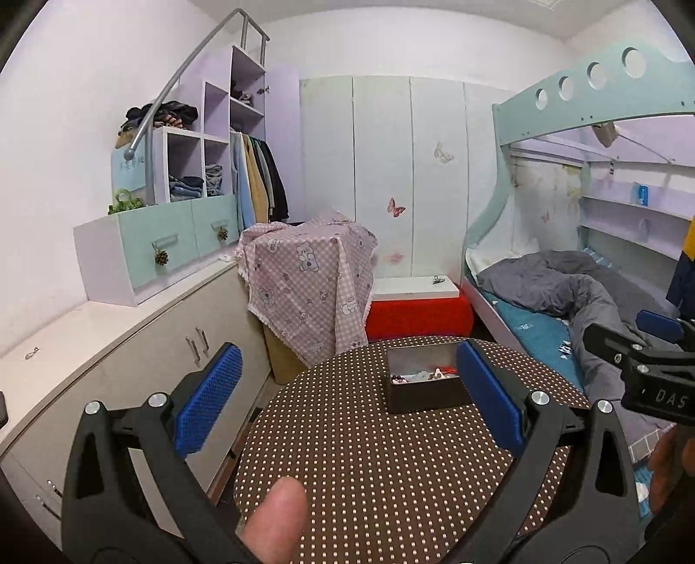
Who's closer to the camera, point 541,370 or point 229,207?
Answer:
point 541,370
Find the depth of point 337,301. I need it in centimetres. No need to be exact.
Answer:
113
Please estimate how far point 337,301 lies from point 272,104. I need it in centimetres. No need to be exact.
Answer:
139
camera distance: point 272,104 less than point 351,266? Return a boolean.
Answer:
False
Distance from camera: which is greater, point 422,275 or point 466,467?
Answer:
point 422,275
